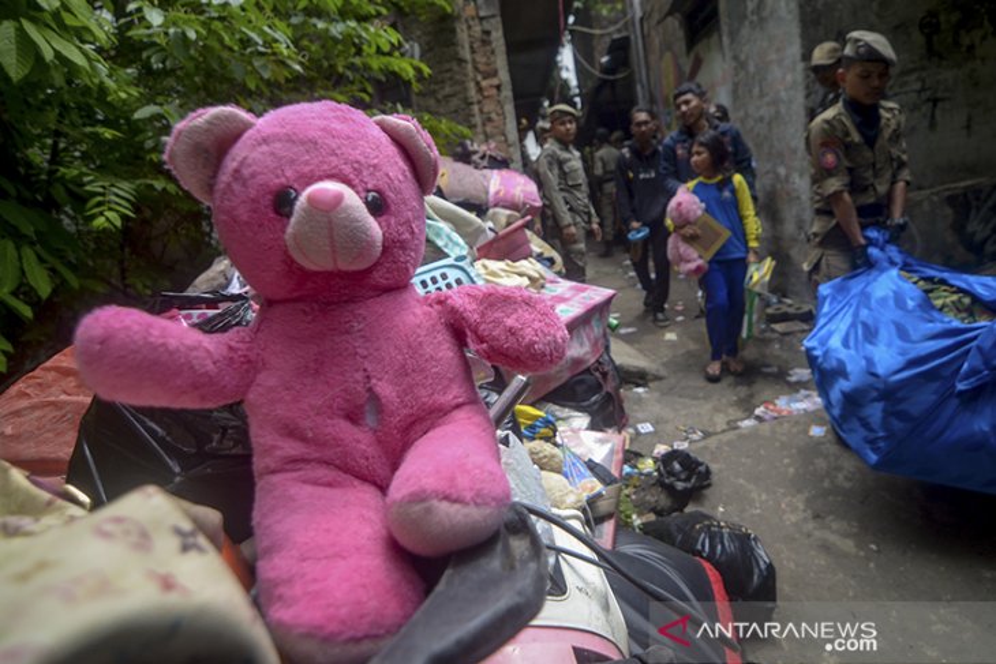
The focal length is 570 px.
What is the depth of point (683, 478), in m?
2.742
